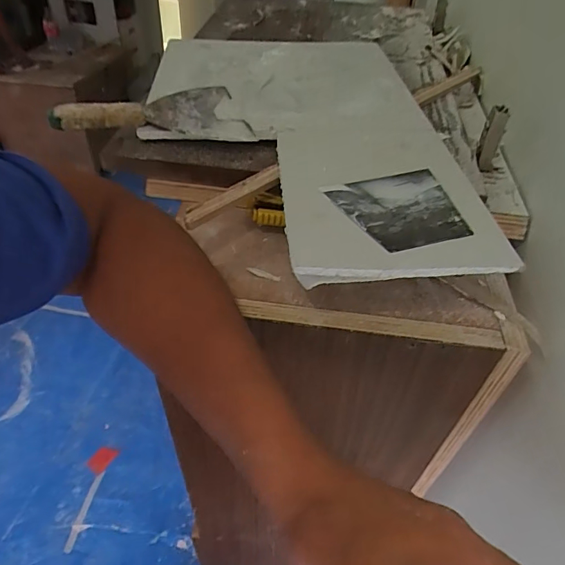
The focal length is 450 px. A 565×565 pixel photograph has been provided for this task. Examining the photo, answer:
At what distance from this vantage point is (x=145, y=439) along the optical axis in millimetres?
1884

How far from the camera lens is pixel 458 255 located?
333 millimetres

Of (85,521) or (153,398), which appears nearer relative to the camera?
(85,521)

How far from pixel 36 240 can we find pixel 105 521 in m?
1.747

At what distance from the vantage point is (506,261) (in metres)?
0.327

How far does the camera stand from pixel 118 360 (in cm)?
218.3

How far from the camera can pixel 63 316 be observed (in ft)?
7.935

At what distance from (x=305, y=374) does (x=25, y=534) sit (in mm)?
1756

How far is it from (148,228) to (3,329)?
2.375 metres

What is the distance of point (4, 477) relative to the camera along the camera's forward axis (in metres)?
1.793

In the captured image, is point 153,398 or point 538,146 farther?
point 153,398

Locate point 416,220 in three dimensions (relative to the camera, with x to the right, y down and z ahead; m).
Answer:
(0.108, -0.050, 0.361)

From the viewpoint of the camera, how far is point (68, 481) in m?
1.769

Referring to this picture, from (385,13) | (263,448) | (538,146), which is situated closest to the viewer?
(263,448)

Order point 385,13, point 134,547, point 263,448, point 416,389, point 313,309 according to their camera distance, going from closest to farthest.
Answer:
point 263,448 < point 313,309 < point 416,389 < point 385,13 < point 134,547

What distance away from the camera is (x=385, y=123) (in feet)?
1.556

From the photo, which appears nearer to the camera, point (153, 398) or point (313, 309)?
point (313, 309)

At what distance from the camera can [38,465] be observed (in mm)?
1814

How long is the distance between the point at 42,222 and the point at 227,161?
22.4cm

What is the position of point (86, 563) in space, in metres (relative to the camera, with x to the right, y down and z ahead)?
(-0.687, 0.984, 1.569)

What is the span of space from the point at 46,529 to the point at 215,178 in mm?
1756

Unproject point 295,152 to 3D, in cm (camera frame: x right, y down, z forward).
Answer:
(1.2, -12.8, 44.2)

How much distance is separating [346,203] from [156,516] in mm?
1697
